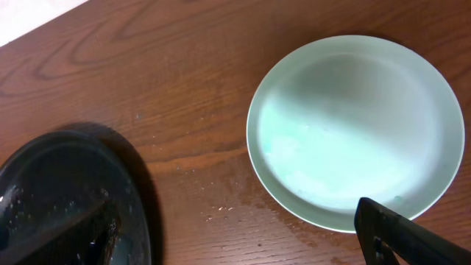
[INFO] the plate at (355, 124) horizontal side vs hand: right
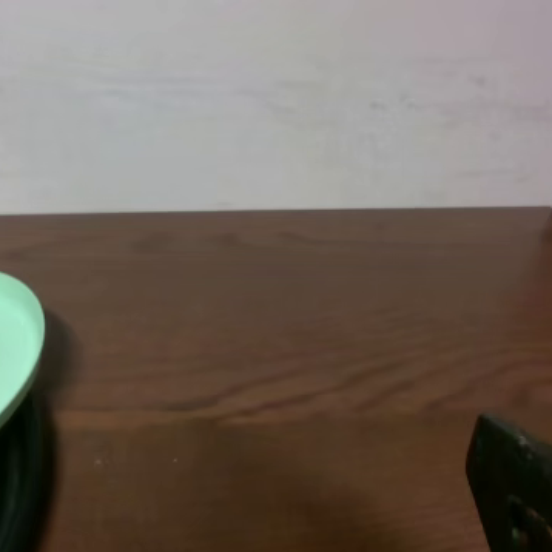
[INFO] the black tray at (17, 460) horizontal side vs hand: left
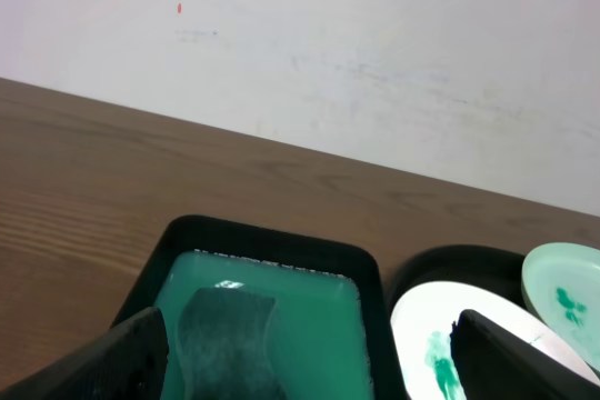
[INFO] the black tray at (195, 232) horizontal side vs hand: left
